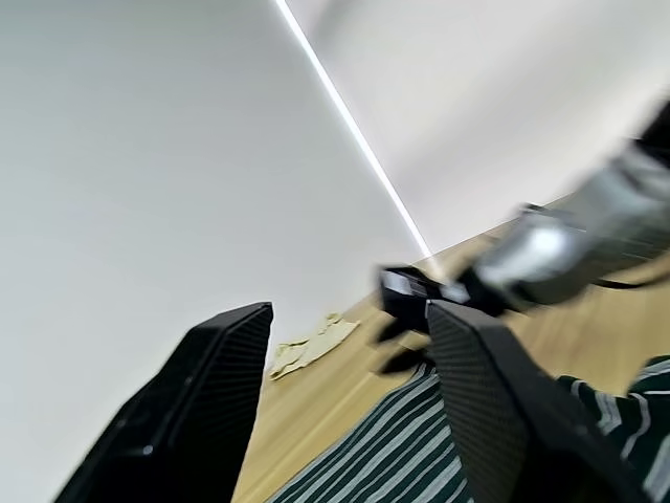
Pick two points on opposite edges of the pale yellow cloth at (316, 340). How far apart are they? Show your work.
Actual size ~ 20.3 cm
Edge pixels: (271, 368), (348, 321)
Size in the image = sqrt((348 - 271)**2 + (368 - 321)**2) = 90 px
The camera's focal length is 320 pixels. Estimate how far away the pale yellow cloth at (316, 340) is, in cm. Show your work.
Depth = focal length * actual size / size in the image = 320 * 20.3 / 90 = 72.2 cm
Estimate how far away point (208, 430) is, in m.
0.062
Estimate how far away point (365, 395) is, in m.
0.412
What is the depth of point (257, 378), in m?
0.089
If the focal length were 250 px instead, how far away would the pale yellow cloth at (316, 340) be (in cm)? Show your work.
Depth = focal length * actual size / size in the image = 250 * 20.3 / 90 = 56.4 cm
